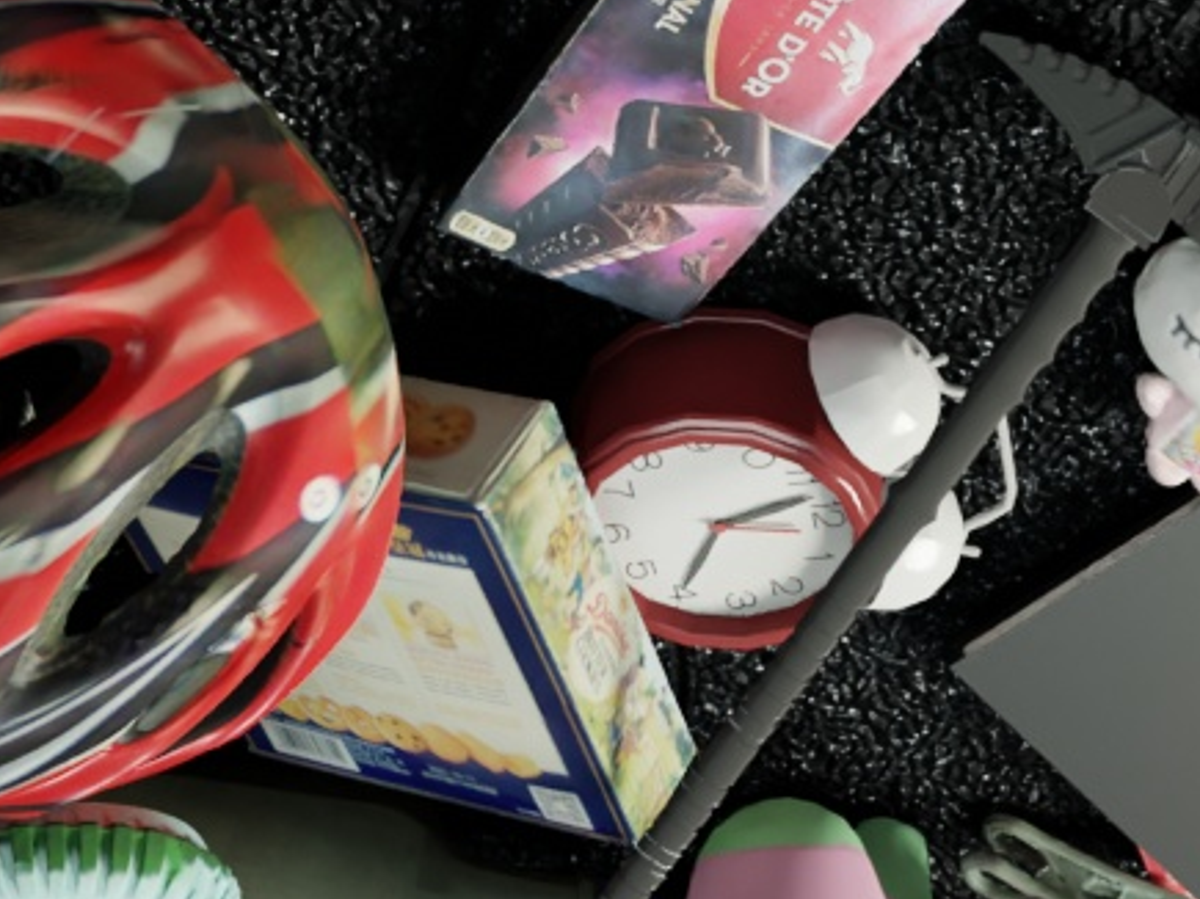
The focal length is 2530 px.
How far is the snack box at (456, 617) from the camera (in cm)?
71.1
